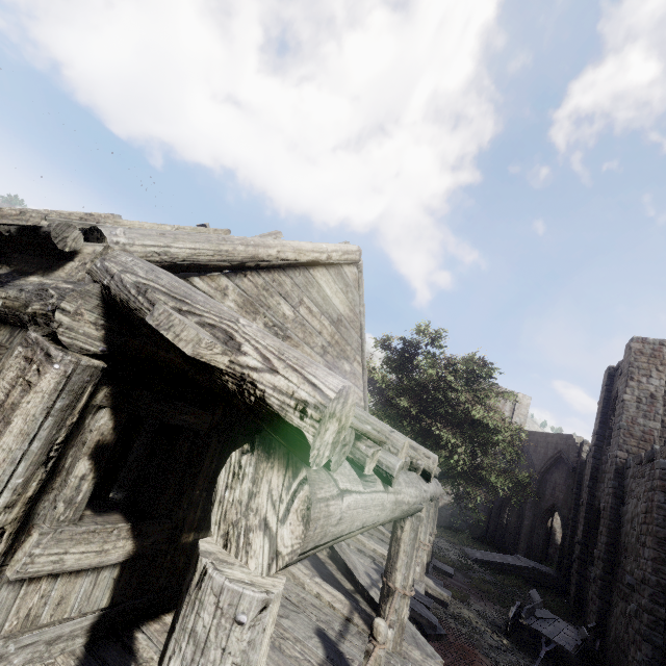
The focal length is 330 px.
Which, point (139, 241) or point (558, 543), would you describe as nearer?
point (139, 241)

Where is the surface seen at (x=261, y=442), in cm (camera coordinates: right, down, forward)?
(-37, 57, 174)

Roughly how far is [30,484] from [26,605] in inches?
45.7

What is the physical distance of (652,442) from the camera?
47.5 feet

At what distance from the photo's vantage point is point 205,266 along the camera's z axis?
3840mm

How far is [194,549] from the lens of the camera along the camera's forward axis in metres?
3.96

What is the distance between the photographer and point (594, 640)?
42.2 ft

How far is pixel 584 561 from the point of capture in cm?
1722

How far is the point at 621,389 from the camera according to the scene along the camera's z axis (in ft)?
53.3

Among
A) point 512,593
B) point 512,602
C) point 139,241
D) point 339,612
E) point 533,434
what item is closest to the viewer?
point 139,241

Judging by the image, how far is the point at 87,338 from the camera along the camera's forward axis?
100.0 inches

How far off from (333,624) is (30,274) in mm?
5585

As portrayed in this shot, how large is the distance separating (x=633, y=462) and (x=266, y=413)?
59.4 ft

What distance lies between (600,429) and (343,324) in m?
20.0

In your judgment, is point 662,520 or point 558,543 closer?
point 662,520

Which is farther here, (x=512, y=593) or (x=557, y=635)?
(x=512, y=593)

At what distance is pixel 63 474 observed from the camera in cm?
267

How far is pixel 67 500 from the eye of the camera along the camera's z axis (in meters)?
2.62

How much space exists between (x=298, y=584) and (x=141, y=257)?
17.5 feet

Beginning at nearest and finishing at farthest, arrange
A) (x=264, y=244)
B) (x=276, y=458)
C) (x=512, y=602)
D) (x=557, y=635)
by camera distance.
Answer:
(x=276, y=458) → (x=264, y=244) → (x=557, y=635) → (x=512, y=602)

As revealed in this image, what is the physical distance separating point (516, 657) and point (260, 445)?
14168 millimetres

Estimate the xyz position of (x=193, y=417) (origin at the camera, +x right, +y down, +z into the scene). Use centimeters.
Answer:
(-154, 93, 367)

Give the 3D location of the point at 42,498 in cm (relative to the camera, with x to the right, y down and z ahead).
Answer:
(-222, 127, 254)
